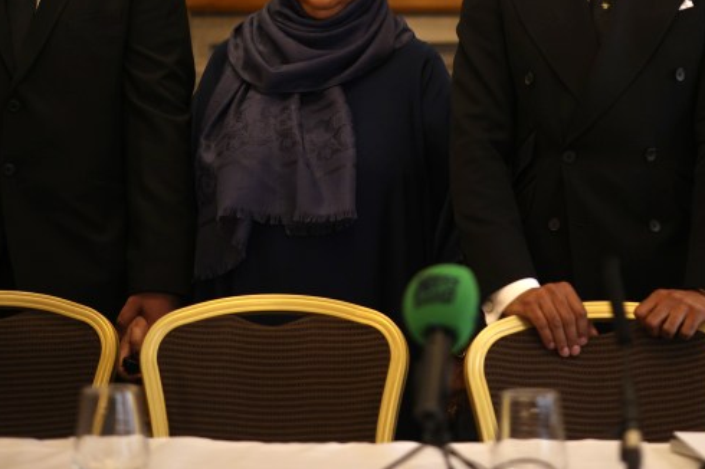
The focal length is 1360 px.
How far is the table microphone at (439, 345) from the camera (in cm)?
140.9
